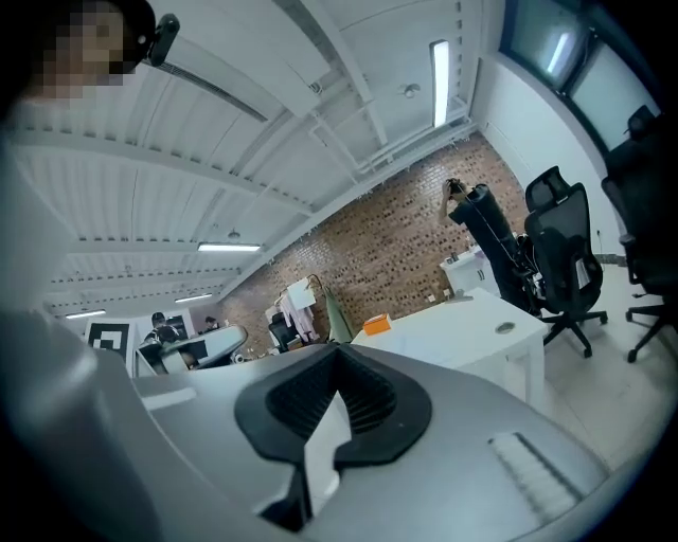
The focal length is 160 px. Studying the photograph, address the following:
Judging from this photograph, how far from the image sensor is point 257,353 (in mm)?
4276

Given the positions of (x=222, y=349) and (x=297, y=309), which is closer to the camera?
(x=222, y=349)

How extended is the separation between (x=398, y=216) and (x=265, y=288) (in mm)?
3459

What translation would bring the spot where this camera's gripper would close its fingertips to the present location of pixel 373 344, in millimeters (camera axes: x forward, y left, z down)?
(635, -176, 350)

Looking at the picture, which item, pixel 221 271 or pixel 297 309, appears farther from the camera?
pixel 221 271

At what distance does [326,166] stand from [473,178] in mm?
2278

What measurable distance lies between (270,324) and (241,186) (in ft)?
7.339

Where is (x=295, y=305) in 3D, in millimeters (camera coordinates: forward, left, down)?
(2842, 825, 760)

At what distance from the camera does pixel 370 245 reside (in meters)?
2.616

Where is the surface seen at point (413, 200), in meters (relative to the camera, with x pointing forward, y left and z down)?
(2.271, -1.156, -0.998)

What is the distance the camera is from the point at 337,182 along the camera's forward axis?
8.990 ft

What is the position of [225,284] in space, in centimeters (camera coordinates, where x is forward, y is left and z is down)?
(479.7, 394.4, 68.6)

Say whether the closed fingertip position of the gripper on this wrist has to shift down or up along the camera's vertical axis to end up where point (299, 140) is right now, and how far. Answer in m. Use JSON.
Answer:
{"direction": "up", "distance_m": 1.561}

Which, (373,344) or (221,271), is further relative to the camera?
(221,271)

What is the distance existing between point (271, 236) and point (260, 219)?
2.619ft

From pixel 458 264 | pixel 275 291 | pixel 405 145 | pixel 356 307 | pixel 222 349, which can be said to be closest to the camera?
pixel 222 349

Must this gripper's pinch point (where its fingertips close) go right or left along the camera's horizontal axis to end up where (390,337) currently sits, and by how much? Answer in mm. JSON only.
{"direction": "right", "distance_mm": 260}

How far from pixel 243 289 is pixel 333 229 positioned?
11.121ft

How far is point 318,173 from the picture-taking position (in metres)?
2.324

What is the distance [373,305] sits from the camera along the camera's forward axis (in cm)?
263.4

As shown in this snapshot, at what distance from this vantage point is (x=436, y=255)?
2159 millimetres

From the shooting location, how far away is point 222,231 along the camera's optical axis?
2555 millimetres

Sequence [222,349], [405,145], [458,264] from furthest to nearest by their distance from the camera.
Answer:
[405,145] → [458,264] → [222,349]

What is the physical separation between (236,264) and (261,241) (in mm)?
1266

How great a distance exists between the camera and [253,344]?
14.208 feet

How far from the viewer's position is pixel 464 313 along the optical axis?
0.566 m

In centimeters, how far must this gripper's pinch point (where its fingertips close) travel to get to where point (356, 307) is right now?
278.3
